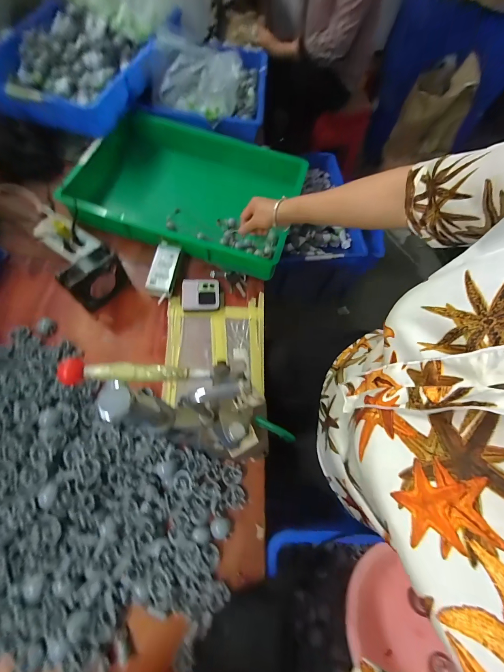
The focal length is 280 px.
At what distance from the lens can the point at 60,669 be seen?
415 millimetres

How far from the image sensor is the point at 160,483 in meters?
0.527

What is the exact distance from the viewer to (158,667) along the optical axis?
0.448 m

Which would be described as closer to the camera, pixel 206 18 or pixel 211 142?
pixel 211 142

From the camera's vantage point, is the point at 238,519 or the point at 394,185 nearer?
the point at 394,185

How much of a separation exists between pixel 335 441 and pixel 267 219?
1.385ft

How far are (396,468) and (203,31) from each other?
5.546 ft

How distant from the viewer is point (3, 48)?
32.05 inches

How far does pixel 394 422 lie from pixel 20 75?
1.377 metres

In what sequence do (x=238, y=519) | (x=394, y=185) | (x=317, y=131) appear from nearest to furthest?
(x=394, y=185) → (x=238, y=519) → (x=317, y=131)

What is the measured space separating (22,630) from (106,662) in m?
0.140

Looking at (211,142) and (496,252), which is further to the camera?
(211,142)

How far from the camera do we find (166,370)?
0.414 m

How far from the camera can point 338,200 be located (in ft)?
1.485

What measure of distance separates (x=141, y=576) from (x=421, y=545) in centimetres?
47.2

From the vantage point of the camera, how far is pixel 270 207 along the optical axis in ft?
1.784

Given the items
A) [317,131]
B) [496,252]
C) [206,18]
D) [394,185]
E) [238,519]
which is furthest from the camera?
[317,131]

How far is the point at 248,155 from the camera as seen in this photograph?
2.822 ft

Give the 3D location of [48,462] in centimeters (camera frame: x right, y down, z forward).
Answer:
(-35.8, 22.3, 49.2)

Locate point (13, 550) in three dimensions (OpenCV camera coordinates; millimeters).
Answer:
(-380, 342, 447)

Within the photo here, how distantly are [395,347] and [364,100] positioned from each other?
1906 millimetres

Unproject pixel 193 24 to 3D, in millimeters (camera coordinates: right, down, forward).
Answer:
(-234, -1248, 1121)

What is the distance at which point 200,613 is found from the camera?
46.7 cm
